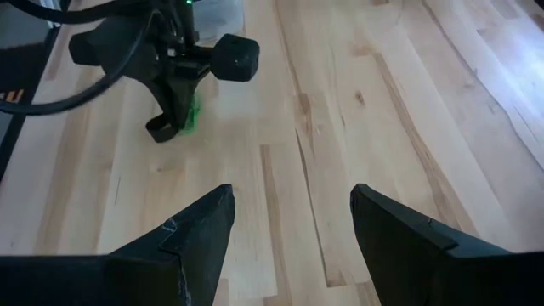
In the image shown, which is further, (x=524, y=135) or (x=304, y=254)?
(x=524, y=135)

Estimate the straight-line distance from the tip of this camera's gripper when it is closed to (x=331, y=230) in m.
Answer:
0.171

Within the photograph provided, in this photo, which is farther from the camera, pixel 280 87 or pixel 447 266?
pixel 280 87

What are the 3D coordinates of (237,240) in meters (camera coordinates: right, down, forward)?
(-0.032, 0.087, 0.268)

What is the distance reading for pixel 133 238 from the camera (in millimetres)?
280

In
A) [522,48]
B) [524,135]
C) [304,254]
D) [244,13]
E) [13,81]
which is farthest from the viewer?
[13,81]

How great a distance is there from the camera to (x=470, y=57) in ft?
1.127

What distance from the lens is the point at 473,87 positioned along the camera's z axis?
32.1 centimetres

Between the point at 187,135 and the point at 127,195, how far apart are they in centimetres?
9.4

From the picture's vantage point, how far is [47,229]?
294mm

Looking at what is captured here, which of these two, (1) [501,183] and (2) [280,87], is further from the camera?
(2) [280,87]

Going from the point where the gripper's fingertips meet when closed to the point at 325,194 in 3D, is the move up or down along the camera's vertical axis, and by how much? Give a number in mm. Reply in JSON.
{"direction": "down", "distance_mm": 26}

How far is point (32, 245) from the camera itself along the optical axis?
288 millimetres

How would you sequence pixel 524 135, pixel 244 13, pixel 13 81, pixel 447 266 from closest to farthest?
pixel 447 266 → pixel 524 135 → pixel 244 13 → pixel 13 81

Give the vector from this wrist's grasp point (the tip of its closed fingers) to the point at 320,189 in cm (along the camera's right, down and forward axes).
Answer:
(4.1, 2.2, 17.4)

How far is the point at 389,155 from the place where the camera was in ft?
0.961

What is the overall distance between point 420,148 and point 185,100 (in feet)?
0.843

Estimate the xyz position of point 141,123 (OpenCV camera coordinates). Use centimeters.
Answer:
(-16.4, -3.4, 35.0)

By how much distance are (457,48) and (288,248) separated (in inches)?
12.93

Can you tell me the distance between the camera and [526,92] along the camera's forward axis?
311 millimetres

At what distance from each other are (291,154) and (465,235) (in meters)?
0.241

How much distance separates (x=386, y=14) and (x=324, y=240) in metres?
0.333

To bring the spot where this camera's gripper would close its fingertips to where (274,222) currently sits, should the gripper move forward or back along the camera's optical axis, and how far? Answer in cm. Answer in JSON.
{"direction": "forward", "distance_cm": 16.3}

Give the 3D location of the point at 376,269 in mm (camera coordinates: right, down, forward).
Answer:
(33, 38, 87)

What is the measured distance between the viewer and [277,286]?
24.5 cm

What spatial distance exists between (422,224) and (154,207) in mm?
279

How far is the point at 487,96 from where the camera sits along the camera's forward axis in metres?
0.314
